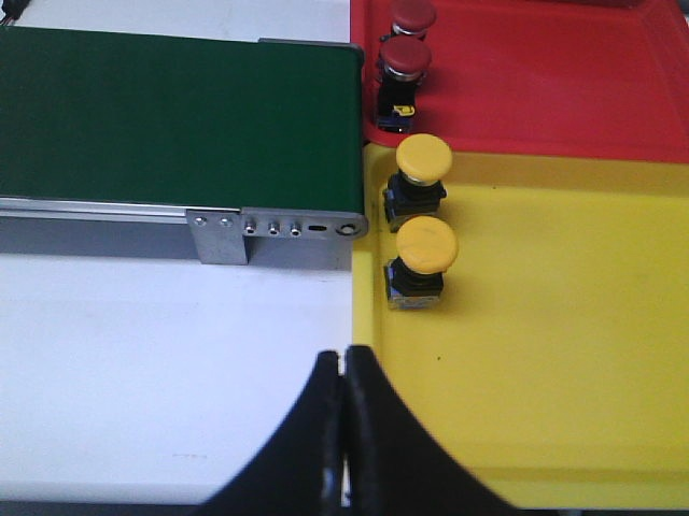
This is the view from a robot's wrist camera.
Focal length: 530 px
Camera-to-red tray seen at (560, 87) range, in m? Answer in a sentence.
The distance between the lens and the red tray seen at (560, 87) is 0.497 metres.

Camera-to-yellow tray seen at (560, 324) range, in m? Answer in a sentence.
The distance between the lens and the yellow tray seen at (560, 324) is 0.377 metres.

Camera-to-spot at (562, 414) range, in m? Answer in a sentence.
The distance between the lens and the spot at (562, 414) is 0.344 metres.

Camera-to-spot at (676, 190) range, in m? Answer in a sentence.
The distance between the lens and the spot at (676, 190) is 0.440 metres.

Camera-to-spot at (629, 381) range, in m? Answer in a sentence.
The distance between the lens and the spot at (629, 381) is 0.358 metres.

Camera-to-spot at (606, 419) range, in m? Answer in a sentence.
The distance between the lens and the spot at (606, 419) is 0.344 metres.

